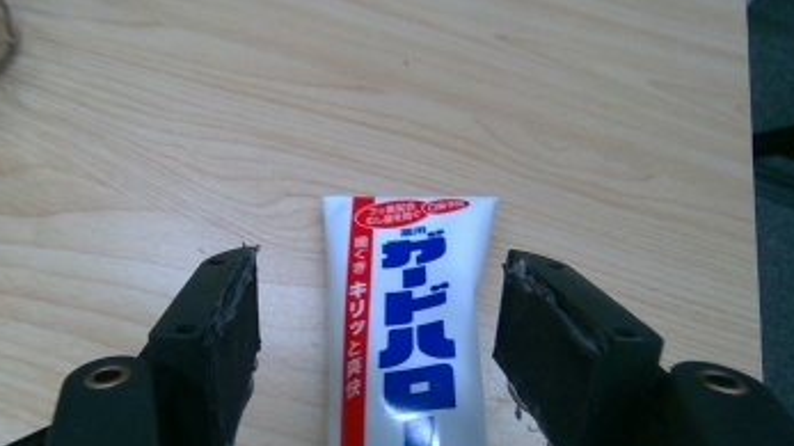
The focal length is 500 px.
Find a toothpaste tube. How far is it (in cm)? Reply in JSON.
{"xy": [408, 241], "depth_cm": 15.9}
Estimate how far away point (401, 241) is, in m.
0.159
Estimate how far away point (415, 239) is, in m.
0.159
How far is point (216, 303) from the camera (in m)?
0.080
